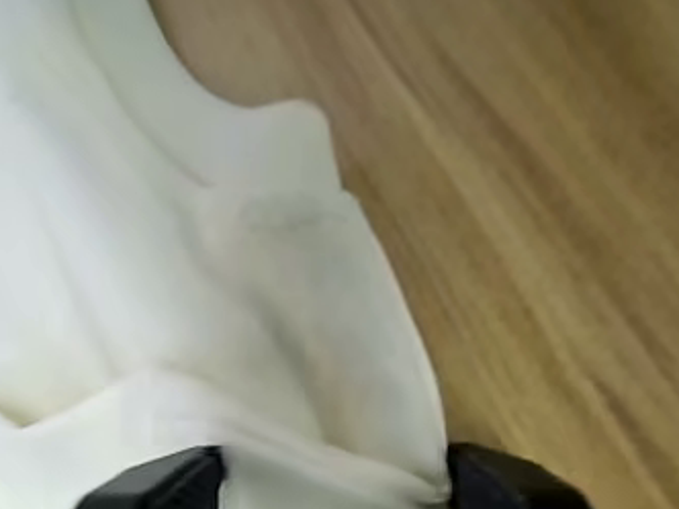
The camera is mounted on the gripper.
Prompt: How far back from the lens is point (140, 62)?
Response: 6.0 inches

Prompt: Tell me which of point (37, 442) and point (622, 211) is more distant from the lens.
Response: point (37, 442)

Prompt: depth from camera for point (336, 29)
Response: 5.0 inches

Prompt: What distance is there between point (101, 297) and point (336, 29)?
Response: 2.8 inches

